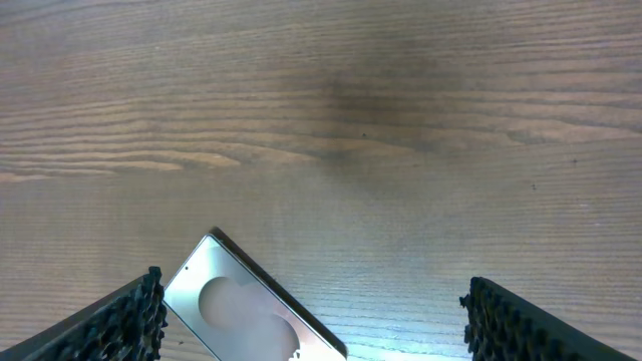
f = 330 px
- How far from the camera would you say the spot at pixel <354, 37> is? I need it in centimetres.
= 31.3
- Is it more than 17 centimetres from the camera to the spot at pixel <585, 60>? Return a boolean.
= True
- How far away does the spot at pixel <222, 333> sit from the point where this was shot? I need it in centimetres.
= 28.3
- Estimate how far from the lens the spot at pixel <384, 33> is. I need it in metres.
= 0.308
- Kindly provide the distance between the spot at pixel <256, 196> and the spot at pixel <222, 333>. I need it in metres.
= 0.124
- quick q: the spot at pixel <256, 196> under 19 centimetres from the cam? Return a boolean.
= False
